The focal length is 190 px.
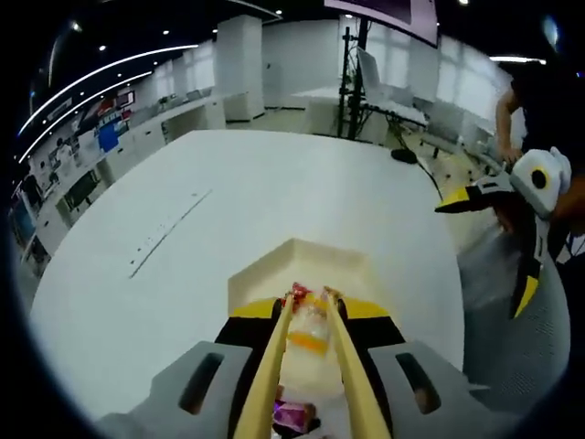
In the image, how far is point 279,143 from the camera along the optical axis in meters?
0.663

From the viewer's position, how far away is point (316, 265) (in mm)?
286

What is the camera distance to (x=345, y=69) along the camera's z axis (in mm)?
1252

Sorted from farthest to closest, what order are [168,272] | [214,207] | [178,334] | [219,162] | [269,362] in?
1. [219,162]
2. [214,207]
3. [168,272]
4. [178,334]
5. [269,362]

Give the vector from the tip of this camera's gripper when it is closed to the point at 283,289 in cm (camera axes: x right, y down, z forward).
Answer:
(-2.9, 5.1, 13.3)

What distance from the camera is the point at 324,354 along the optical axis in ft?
0.619

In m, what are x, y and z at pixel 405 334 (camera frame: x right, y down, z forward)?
(0.135, 0.160, 0.202)

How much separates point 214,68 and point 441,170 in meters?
4.998

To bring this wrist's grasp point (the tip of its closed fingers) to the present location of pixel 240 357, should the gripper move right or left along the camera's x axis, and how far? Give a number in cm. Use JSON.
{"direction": "left", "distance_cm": 2.1}

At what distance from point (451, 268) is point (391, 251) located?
0.128m

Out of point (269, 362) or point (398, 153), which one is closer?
point (269, 362)

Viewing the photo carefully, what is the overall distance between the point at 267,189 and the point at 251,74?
4.220 meters

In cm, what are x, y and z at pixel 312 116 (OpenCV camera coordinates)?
(6.5, -114.5, 200.4)

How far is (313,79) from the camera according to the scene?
3664mm

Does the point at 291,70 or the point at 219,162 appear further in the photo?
the point at 291,70

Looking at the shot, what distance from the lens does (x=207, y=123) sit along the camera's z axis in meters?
2.408

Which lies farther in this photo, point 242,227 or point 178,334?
point 242,227

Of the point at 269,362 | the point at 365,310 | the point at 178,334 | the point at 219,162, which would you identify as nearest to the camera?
the point at 269,362

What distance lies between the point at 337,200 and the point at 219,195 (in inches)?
10.89

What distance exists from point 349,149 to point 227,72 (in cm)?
427.3

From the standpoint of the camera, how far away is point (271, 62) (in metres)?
3.555

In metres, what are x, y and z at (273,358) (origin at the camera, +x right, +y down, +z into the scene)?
(-0.012, 0.053, 0.057)

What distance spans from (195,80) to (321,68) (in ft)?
10.661

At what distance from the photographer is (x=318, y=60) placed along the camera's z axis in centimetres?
333.8

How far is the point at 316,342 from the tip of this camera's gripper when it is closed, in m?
0.112

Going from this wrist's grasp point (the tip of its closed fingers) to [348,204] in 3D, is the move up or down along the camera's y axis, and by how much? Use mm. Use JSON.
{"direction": "up", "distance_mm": 77}

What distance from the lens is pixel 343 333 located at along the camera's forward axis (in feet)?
0.231
